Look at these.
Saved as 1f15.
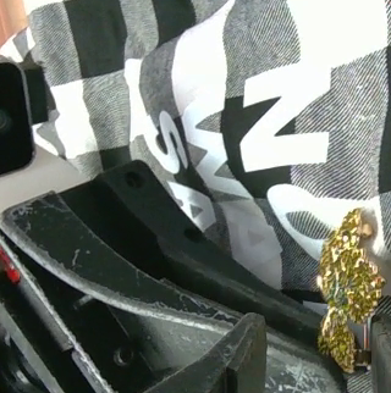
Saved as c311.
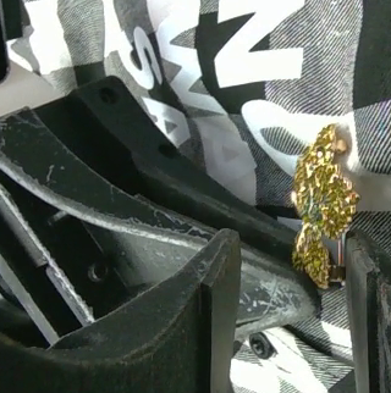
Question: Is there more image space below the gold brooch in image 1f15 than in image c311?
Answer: No.

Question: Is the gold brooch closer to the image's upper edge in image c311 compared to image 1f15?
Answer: Yes.

